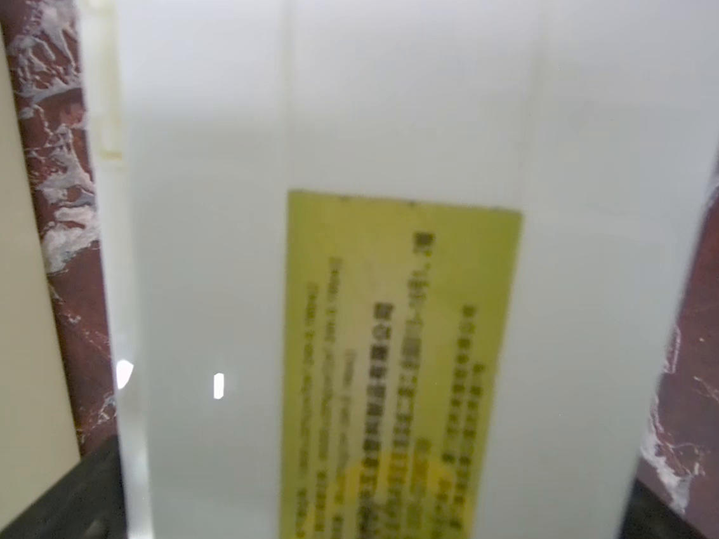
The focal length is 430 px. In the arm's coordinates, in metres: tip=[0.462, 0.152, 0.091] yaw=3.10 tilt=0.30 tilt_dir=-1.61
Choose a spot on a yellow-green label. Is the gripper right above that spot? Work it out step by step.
Yellow-green label: at (400, 272)
Spot straight below the gripper: (348, 456)
Error right in the image ≈ 0.007 m
Error up in the image ≈ 0.048 m
Image right, in the arm's axes = (cos(yaw), sin(yaw)) = (cos(3.10), sin(3.10)) = (-0.999, 0.042)
Image up, in the arm's axes = (-sin(yaw), cos(yaw)) = (-0.042, -0.999)
Move = error right × image right + error up × image up = 0.007 × (-0.999, 0.042) + 0.048 × (-0.042, -0.999) = (-0.009, -0.048) m
New position = tip + move = (0.462, 0.152) + (-0.009, -0.048) = (0.453, 0.104) m
Length of the move = √((-0.009)² + (-0.048)²) = 0.049 m
Lined up (within 0.02 m)? 0.049 ≥ 0.02, so no
